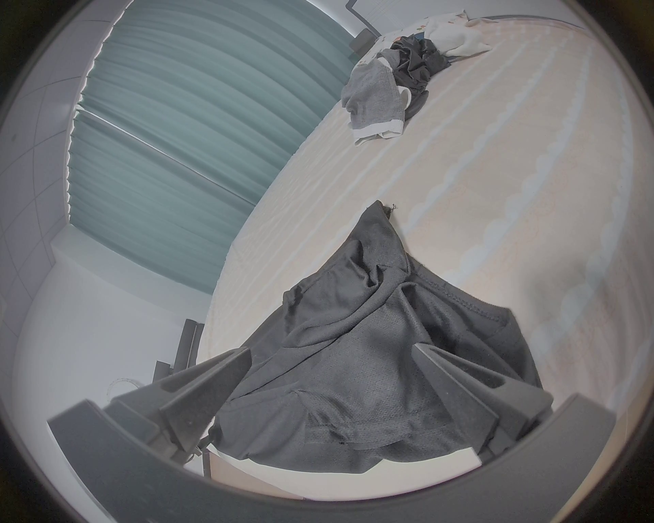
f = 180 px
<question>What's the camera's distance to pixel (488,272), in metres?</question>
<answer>0.100 metres.</answer>
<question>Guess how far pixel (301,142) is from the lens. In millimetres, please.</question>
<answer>1287 millimetres.</answer>
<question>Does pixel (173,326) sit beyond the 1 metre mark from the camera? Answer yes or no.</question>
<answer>Yes.</answer>
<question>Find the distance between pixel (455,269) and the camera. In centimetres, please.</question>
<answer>12.1 centimetres.</answer>
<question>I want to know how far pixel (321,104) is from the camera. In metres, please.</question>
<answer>1.108 metres.</answer>
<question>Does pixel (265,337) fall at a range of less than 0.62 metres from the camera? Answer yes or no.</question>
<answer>Yes.</answer>
